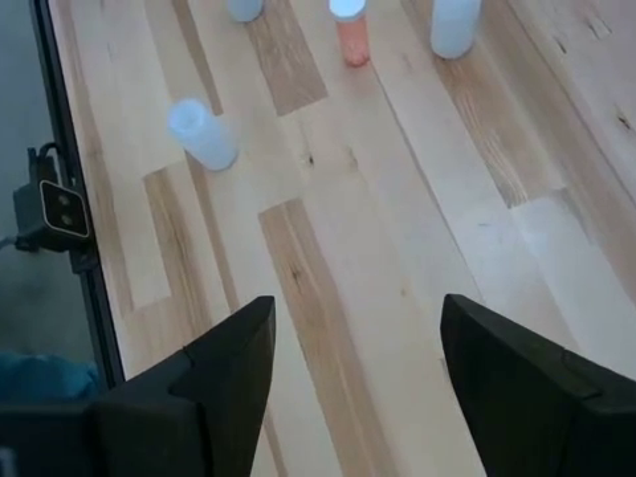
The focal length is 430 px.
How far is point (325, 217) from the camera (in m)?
0.34
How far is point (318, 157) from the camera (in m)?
0.35
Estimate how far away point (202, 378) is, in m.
0.06
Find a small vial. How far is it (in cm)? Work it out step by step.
Pixel: (204, 138)
Edge pixels: (173, 106), (231, 164)
Size in pixels = √((231 - 173)² + (164 - 106)²) = 82 px
Physical size ≈ 6.4 cm
Depth = focal length × physical size / size in pixels = 430 × 6.4 / 82 = 33.6 cm
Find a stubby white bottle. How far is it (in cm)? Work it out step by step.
Pixel: (457, 25)
Edge pixels: (431, 29), (475, 29)
Size in pixels = 475 - 431 = 44 px
Physical size ≈ 3.2 cm
Depth = focal length × physical size / size in pixels = 430 × 3.2 / 44 = 31.3 cm
